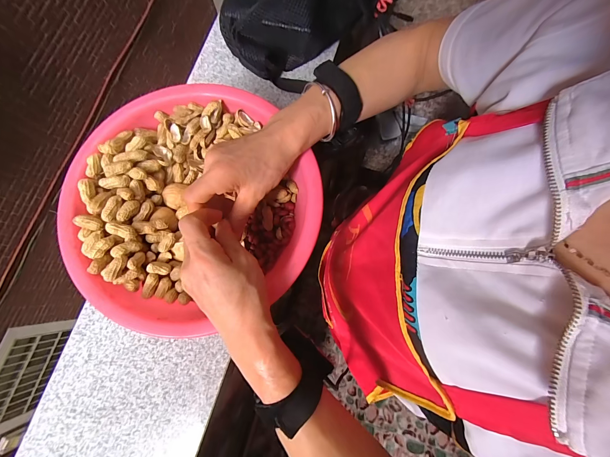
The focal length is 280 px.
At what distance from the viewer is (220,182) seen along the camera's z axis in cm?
24.4

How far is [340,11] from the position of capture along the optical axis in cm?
38.8

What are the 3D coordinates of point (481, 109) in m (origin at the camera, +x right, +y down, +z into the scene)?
(0.145, -0.098, 0.228)

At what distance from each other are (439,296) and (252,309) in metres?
0.138

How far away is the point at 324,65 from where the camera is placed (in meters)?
0.281

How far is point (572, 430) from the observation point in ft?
0.366

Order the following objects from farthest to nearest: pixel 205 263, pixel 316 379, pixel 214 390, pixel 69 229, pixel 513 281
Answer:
1. pixel 214 390
2. pixel 69 229
3. pixel 316 379
4. pixel 205 263
5. pixel 513 281

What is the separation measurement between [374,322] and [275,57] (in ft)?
1.249

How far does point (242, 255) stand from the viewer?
9.52 inches

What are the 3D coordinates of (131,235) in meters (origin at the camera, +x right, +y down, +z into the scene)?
(-0.179, 0.007, 0.286)

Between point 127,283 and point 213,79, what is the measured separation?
0.311 meters

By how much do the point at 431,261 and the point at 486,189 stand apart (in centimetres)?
5.8

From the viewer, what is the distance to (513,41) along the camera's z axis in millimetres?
212

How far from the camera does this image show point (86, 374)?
1.087 feet

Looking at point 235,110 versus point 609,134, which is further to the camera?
point 235,110

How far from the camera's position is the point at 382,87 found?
0.289m

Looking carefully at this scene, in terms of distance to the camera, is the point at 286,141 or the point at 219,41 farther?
the point at 219,41

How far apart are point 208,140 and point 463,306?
0.297 metres

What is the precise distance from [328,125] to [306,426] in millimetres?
268

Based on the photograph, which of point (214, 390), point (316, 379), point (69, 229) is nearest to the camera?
point (316, 379)

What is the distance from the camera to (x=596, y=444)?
0.349ft

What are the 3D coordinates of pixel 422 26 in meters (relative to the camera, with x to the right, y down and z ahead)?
(0.121, -0.208, 0.286)

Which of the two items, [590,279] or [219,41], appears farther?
[219,41]
